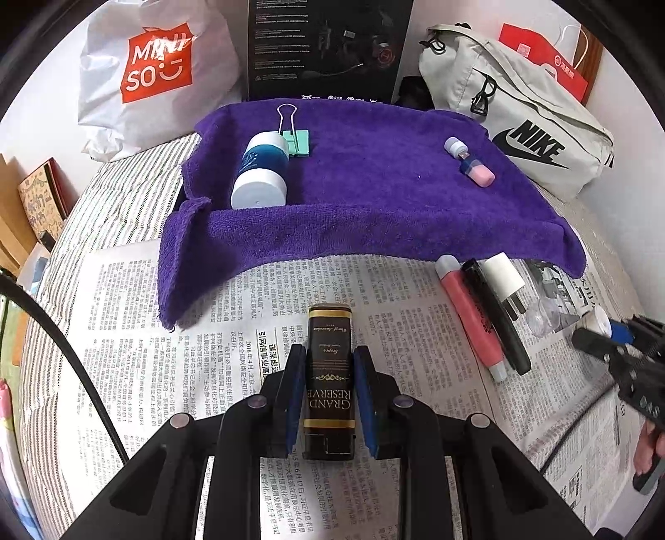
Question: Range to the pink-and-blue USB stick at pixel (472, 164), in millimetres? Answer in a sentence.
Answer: The distance from the camera to the pink-and-blue USB stick at pixel (472, 164) is 220 millimetres.

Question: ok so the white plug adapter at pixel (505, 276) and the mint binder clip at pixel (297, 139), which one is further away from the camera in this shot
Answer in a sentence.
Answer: Of the white plug adapter at pixel (505, 276) and the mint binder clip at pixel (297, 139), the more remote from the camera is the mint binder clip.

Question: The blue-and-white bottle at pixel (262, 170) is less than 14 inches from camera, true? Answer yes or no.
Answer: Yes.

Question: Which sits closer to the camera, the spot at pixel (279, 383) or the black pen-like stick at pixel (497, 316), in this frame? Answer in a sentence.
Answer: Of the spot at pixel (279, 383) and the black pen-like stick at pixel (497, 316), nearest the camera position is the spot at pixel (279, 383).

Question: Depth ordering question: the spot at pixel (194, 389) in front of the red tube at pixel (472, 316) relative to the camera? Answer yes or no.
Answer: Yes.

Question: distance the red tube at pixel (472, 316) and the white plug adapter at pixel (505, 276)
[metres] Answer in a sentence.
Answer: Measured in 3D, the distance from the red tube at pixel (472, 316) to the white plug adapter at pixel (505, 276) is 0.038 metres.

